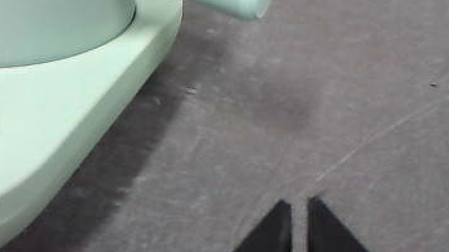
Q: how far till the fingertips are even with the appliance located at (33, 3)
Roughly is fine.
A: ~0.16 m
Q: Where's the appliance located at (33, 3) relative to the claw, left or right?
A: left
